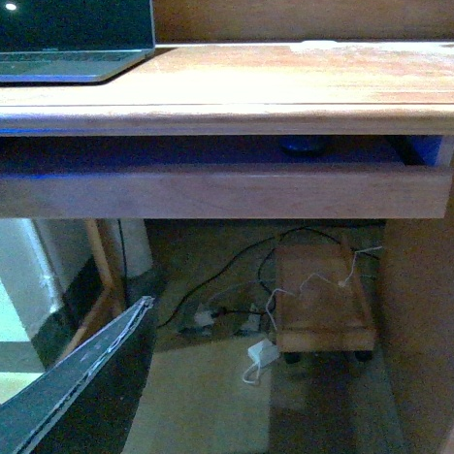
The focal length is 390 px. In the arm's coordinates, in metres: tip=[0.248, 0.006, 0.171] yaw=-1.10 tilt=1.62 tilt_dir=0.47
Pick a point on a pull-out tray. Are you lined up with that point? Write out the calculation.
Pull-out tray: pixel (212, 187)
Spot straight below the gripper: (309, 354)
Gap right in the picture ≈ -0.072 m
Gap up in the picture ≈ 0.247 m
Picture right, in the arm's axes = (cos(yaw), sin(yaw)) = (cos(-1.10), sin(-1.10)) = (0.454, -0.891)
Picture up, in the arm's axes = (-sin(yaw), cos(yaw)) = (0.891, 0.454)
Move = gap right × picture right + gap up × picture up = -0.072 × (0.454, -0.891) + 0.247 × (0.891, 0.454) = (0.187, 0.176) m
Target = tip + move = (0.248, 0.006) + (0.187, 0.176) = (0.435, 0.182) m
Length of the move = √(0.187² + 0.176²) = 0.257 m
Lined up (within 0.02 m)? 0.257 ≥ 0.02, so no
